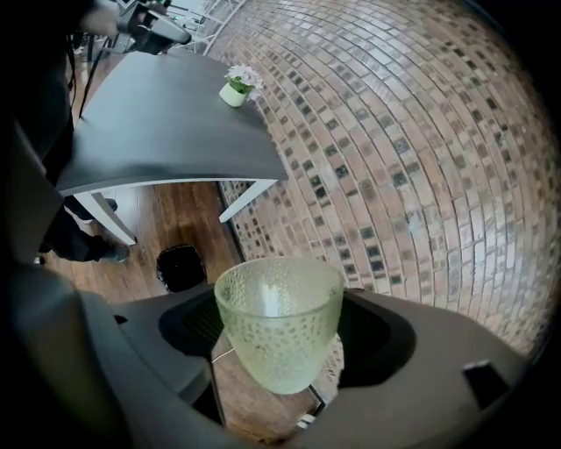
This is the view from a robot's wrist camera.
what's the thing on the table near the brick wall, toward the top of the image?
It's a small potted plant with pale flowers in a light pot.
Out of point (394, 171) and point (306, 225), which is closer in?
point (394, 171)
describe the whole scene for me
A translucent greenish cup sits between the gripper's fingers in the foreground. Behind it there's a grey table with white legs holding a small flower pot, on a wood-look floor next to a brick wall. A person in dark clothes is partly visible at the left, and a small black bin is on the floor.
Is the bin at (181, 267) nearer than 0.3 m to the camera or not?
no
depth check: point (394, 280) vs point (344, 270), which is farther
point (344, 270)
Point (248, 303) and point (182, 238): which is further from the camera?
point (182, 238)
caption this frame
A wrist or gripper camera view of a pale green textured cup between dark gripper fingers, with a grey table and a brick wall behind it.
